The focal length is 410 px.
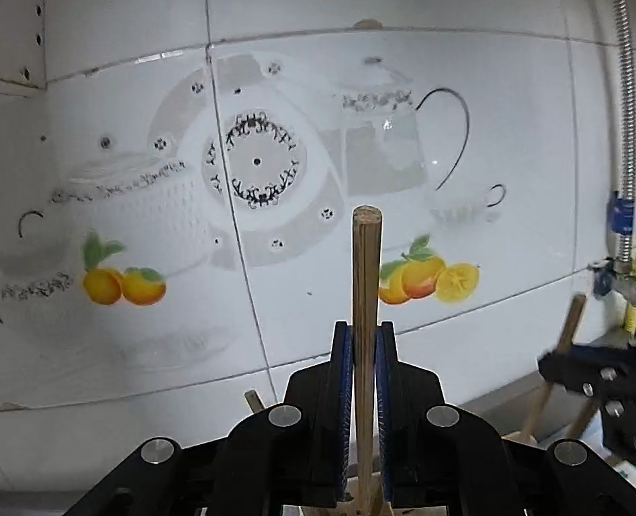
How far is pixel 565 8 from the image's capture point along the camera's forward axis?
0.979 feet

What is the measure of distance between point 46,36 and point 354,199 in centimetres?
26.9

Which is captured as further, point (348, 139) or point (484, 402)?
point (484, 402)

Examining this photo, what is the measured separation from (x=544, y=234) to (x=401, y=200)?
165 millimetres

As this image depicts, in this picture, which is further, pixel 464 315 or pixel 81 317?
pixel 464 315

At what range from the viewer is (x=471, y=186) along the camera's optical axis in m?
0.329

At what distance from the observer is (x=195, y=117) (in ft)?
0.866

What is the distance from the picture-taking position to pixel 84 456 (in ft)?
1.043

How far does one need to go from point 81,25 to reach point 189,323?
236 millimetres

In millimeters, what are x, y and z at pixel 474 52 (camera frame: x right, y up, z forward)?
(126, 170, 294)

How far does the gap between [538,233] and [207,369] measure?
1.077 ft

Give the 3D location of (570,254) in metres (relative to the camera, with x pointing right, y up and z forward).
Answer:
(0.267, 0.000, 0.382)

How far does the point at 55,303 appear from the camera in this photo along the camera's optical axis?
0.275 m

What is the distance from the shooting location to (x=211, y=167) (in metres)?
0.277

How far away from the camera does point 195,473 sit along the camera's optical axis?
0.073 m

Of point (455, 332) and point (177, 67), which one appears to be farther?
point (455, 332)

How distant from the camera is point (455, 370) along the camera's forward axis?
38.4 centimetres
